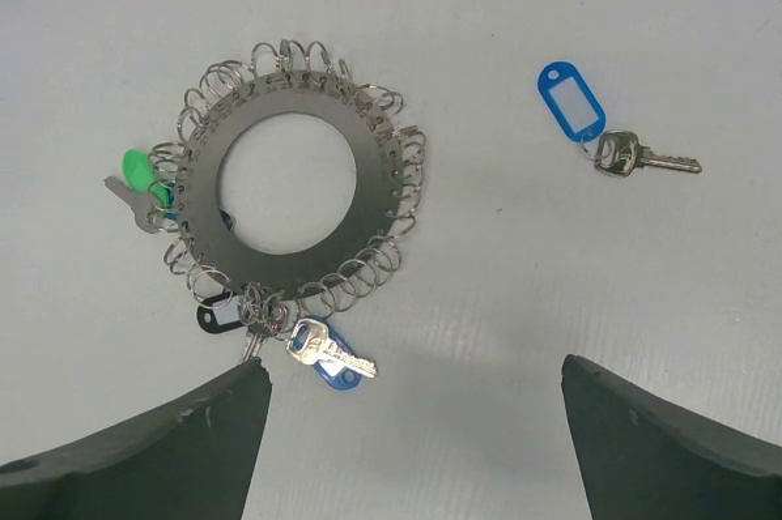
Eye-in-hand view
* **the blue key tag at <338, 376> offset from the fingertips along pointing direction (centimetres):** 6.9
* **the blue key tag at <338, 376> side relative to gripper (left/right):** left
